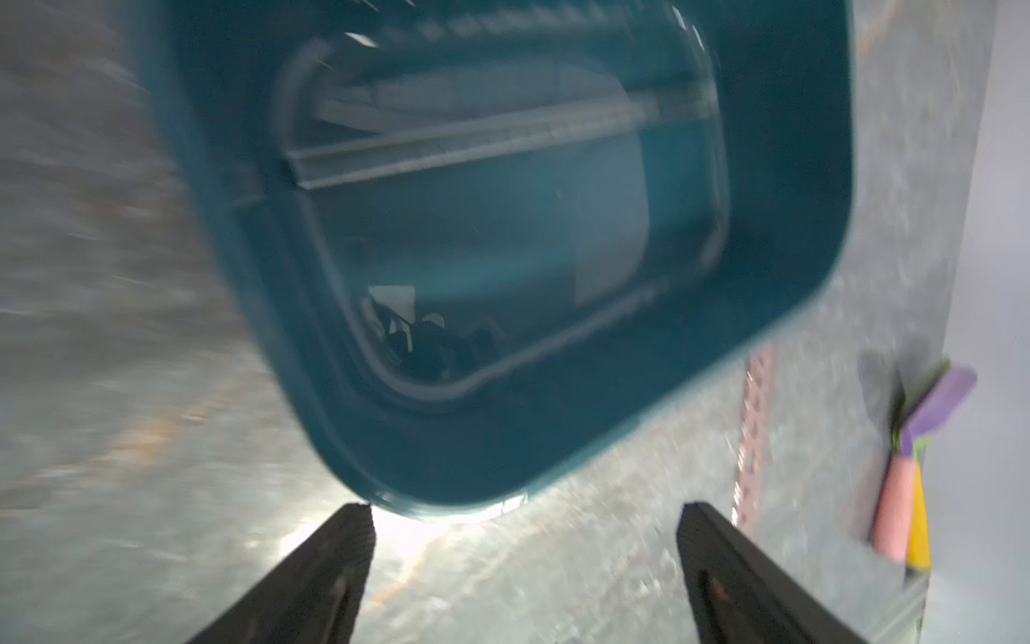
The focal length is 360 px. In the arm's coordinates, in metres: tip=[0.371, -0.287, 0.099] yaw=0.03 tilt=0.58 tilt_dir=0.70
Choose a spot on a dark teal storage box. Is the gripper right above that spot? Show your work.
Dark teal storage box: pixel (520, 204)
Going straight down, the gripper lands at: (441, 418)
Gap right in the picture ≈ 0.039 m
Gap up in the picture ≈ 0.089 m
Picture right, in the arm's axes = (cos(yaw), sin(yaw)) = (cos(0.03), sin(0.03)) = (1.000, 0.030)
Picture up, in the arm's axes = (-sin(yaw), cos(yaw)) = (-0.030, 1.000)
Move = gap right * picture right + gap up * picture up = 0.039 * (1.000, 0.030) + 0.089 * (-0.030, 1.000) = (0.036, 0.090) m
Goal = tip + move = (0.371, -0.287) + (0.036, 0.090) = (0.407, -0.197) m
Length of the move = sqrt(0.036^2 + 0.090^2) = 0.097 m
Lined up (within 0.02 m)? 0.097 >= 0.02, so no
